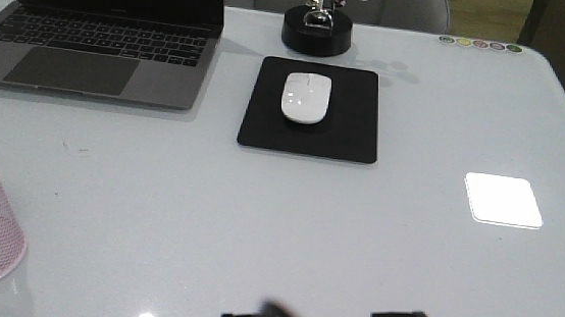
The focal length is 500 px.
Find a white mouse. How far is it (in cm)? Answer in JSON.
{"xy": [307, 90], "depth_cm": 62.6}
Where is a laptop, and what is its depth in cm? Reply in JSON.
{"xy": [135, 43], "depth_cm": 68.2}
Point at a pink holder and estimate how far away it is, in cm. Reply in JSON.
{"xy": [7, 245], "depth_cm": 41.3}
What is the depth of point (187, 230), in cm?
47.5
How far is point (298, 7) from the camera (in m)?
0.77
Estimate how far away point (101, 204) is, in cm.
48.7
